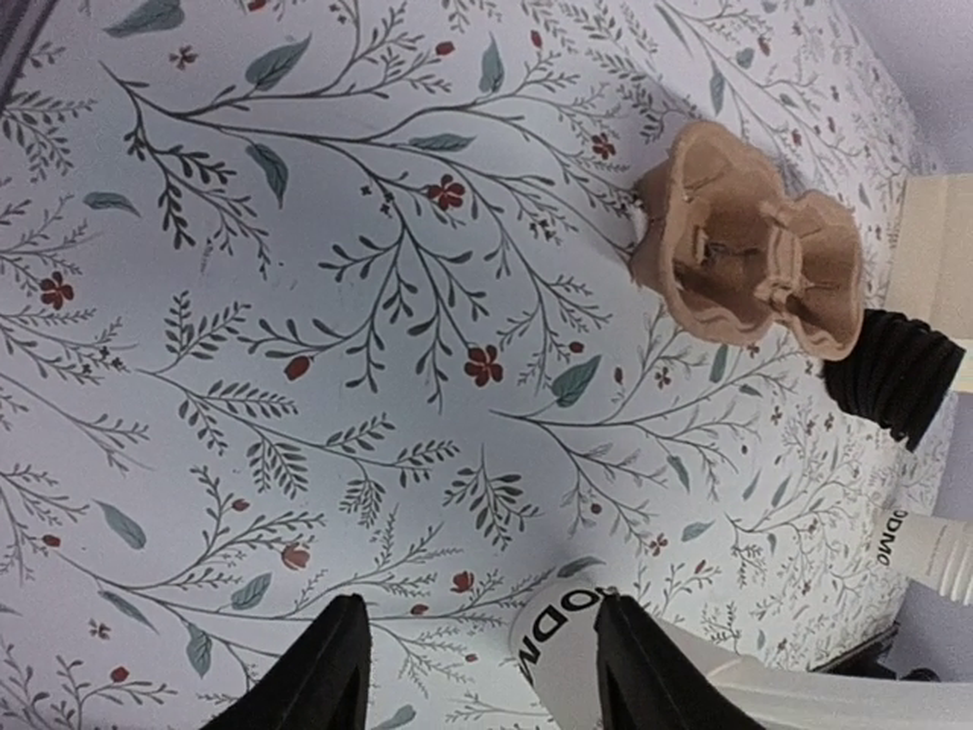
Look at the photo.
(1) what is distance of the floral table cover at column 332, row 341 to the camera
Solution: ~197 millimeters
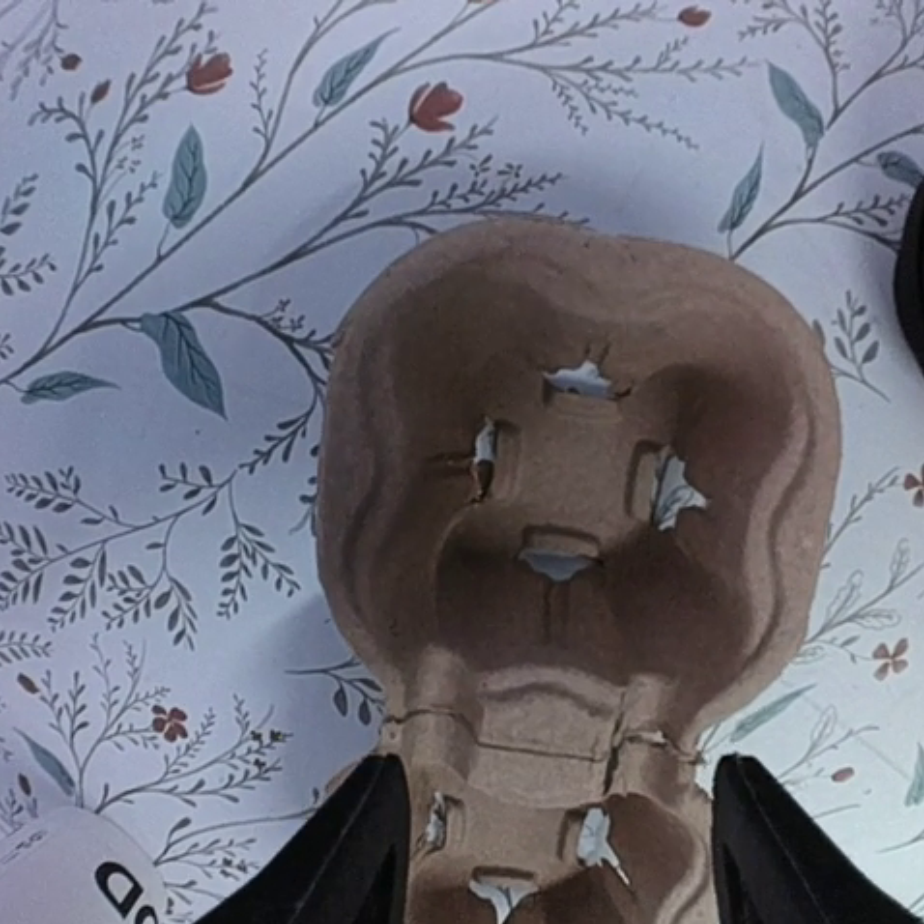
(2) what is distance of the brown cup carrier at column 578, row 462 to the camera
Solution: ~169 millimeters
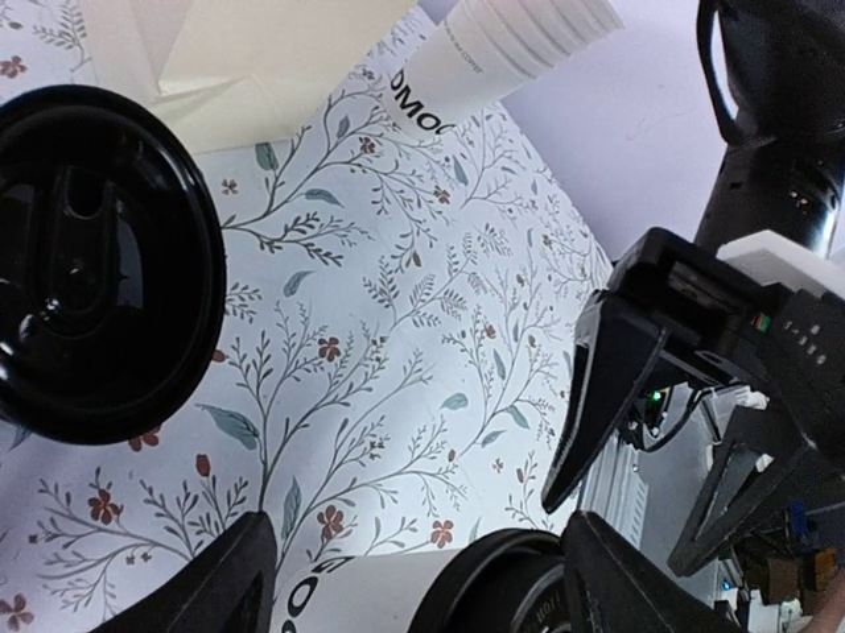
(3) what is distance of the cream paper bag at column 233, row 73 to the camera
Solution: ~166 millimeters
